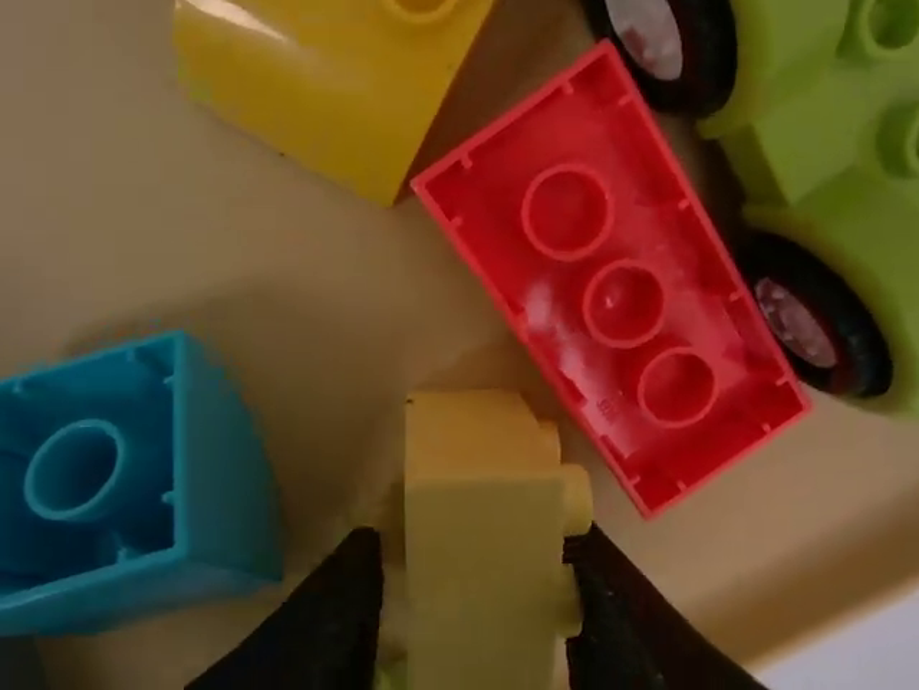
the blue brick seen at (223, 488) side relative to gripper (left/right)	left
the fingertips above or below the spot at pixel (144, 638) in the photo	above
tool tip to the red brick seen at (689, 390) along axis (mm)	7
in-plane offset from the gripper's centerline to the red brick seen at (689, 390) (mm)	right: 34, then up: 28
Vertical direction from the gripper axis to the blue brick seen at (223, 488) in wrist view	up
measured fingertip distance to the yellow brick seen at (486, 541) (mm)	27
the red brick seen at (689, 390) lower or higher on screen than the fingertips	higher
